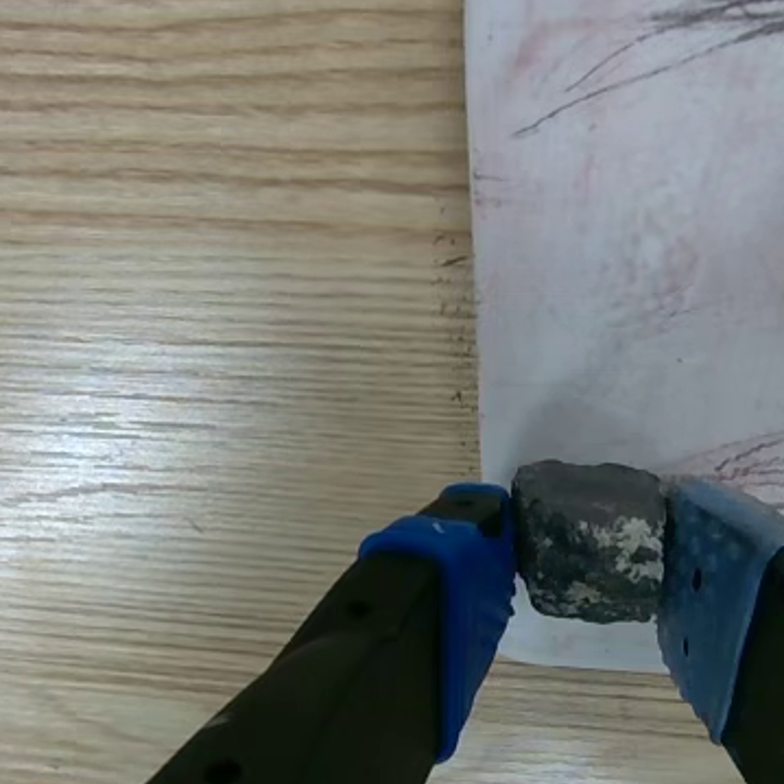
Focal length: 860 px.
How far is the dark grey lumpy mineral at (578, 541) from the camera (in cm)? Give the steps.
True size ≈ 2.2 cm
Edge pixels: (518, 541), (662, 541)
Apparent size = 662 - 518 = 144 px
Depth = focal length · true size / apparent size = 860 · 2.2 / 144 = 13.1 cm
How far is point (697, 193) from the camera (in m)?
0.099
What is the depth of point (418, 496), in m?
0.135
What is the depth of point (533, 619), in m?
0.136
